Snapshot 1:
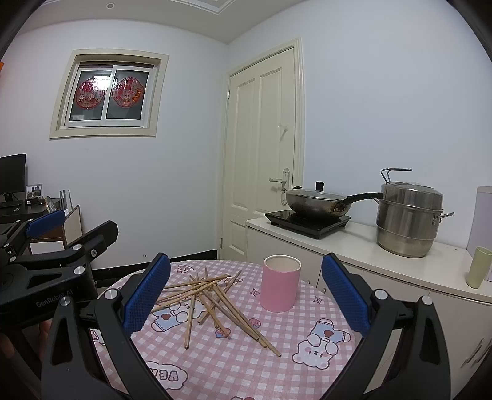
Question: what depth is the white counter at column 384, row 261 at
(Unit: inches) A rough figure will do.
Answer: 17 in

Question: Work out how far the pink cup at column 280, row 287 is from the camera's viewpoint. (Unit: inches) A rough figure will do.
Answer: 14 in

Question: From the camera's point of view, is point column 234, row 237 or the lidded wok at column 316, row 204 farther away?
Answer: point column 234, row 237

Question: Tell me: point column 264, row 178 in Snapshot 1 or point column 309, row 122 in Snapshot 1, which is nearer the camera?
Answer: point column 309, row 122 in Snapshot 1

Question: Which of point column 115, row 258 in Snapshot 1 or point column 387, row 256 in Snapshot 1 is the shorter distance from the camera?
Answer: point column 387, row 256 in Snapshot 1

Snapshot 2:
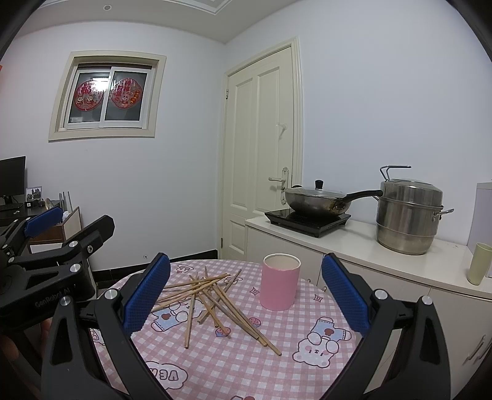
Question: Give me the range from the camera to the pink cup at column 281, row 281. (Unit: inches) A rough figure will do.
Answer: 14 in

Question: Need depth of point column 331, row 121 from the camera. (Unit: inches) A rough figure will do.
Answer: 38 in

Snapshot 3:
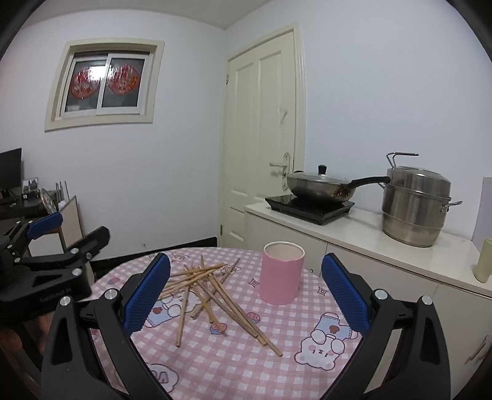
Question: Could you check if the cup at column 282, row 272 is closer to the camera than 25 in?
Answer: yes

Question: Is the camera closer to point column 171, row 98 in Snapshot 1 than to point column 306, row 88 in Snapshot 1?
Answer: no

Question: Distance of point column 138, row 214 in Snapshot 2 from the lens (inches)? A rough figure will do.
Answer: 58 in

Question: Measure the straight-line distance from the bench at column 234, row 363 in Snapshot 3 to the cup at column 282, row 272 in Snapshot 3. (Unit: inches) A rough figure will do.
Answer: 7 in

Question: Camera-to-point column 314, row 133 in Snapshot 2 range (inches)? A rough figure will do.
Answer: 42 in

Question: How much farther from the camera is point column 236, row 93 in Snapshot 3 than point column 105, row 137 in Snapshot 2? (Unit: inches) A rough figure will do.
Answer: 13 in

